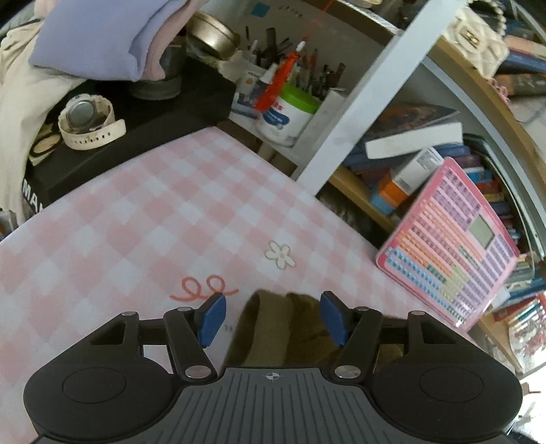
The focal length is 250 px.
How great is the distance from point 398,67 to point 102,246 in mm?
397

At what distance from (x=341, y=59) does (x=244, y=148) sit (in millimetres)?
351

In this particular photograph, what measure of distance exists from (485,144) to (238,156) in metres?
0.419

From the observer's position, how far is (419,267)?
37.4 centimetres

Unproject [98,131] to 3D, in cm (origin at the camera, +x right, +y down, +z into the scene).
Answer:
(-17.7, -10.5, 19.8)

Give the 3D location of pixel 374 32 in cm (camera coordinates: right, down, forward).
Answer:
(19.8, -40.0, 35.6)

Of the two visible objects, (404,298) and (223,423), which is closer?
(223,423)

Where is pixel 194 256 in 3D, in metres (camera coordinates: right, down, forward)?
(-0.076, 0.020, 0.236)

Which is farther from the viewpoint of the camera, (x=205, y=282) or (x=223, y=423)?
(x=205, y=282)

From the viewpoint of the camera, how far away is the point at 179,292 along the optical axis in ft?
0.677

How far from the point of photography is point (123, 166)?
9.99 inches

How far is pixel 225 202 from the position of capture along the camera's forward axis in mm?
302

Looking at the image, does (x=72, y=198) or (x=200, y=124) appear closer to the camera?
(x=72, y=198)

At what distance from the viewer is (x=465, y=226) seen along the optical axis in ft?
1.146

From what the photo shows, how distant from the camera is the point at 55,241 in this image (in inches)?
6.47

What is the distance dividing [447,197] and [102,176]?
48.0cm

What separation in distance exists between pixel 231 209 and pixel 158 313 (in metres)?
0.153

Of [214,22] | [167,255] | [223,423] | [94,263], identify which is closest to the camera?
[223,423]

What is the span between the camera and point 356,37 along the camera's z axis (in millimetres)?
451

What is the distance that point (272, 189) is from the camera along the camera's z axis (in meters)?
0.365

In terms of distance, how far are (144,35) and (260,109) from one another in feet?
0.768

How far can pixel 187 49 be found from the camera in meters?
0.370

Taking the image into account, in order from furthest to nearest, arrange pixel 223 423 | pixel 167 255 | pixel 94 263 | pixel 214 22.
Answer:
pixel 214 22 → pixel 167 255 → pixel 94 263 → pixel 223 423
